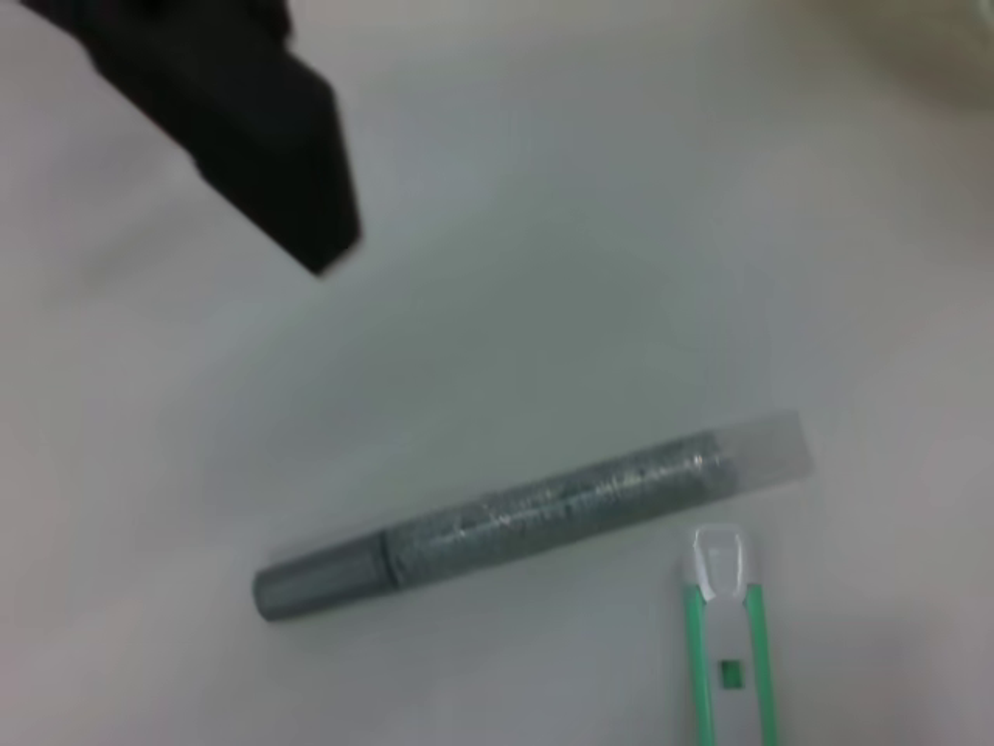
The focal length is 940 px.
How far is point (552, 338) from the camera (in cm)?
23.8
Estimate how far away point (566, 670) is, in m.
0.210
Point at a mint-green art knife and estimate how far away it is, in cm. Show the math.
Pixel: (722, 594)
Edges: (689, 640), (766, 633)
Span in pixels = √((766 − 689)² + (640 − 633)²) = 77 px
Actual span ≈ 1.6 cm
Depth = focal length × actual span / span in pixels = 940 × 1.6 / 77 = 19.5 cm
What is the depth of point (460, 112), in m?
0.268
